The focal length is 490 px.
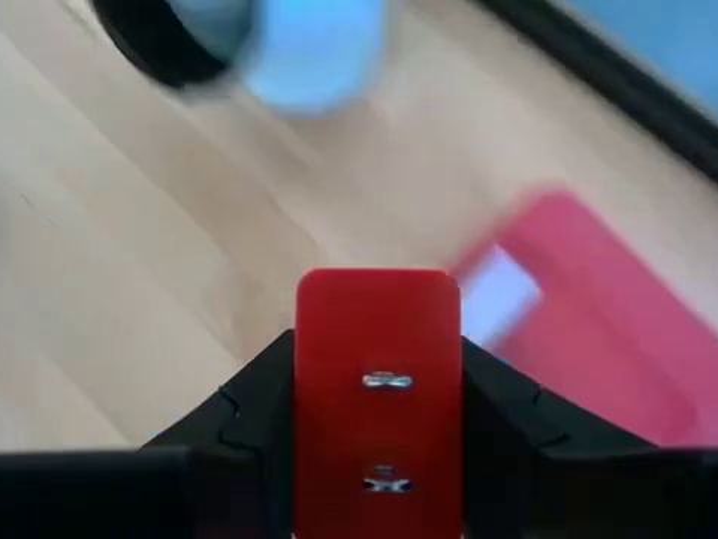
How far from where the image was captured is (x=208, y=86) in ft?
0.745

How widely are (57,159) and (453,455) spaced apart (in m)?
0.372

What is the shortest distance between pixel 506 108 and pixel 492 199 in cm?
6.2

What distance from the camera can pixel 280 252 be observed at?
32.9 centimetres

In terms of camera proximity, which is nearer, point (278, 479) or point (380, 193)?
point (278, 479)

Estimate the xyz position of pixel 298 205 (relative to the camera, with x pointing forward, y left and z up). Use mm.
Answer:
(331, 42, 44)

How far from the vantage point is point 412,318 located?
8.2 cm

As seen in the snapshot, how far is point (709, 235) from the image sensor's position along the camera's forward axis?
1.034ft

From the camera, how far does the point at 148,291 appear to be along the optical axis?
331mm

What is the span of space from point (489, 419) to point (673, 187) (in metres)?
0.313

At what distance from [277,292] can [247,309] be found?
23mm

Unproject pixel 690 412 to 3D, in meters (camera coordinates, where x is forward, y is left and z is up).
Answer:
(0.306, -0.198, -0.086)

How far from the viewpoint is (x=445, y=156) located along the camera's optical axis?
0.329 meters

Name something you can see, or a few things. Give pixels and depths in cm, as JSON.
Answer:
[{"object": "red rectangular block", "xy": [380, 397], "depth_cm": 8.0}]

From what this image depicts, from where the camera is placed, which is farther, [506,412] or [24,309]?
[24,309]

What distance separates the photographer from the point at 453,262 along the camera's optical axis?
323 millimetres

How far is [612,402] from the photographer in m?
0.309

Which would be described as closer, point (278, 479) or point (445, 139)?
point (278, 479)
